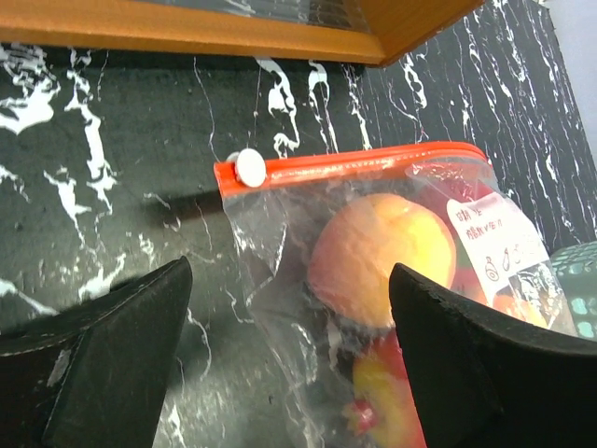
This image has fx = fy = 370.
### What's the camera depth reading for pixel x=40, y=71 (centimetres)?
About 15.7 centimeters from the camera.

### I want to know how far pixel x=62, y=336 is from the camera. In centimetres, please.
7.8 centimeters.

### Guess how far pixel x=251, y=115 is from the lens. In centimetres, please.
Maybe 22.0 centimeters.

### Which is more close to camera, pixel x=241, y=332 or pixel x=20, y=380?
Pixel x=20, y=380 sits closer.

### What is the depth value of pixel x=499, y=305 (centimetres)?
About 17.7 centimeters from the camera.

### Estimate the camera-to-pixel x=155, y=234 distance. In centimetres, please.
Its depth is about 17.3 centimeters.

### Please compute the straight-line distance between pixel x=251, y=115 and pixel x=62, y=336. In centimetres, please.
17.1 centimeters or so.

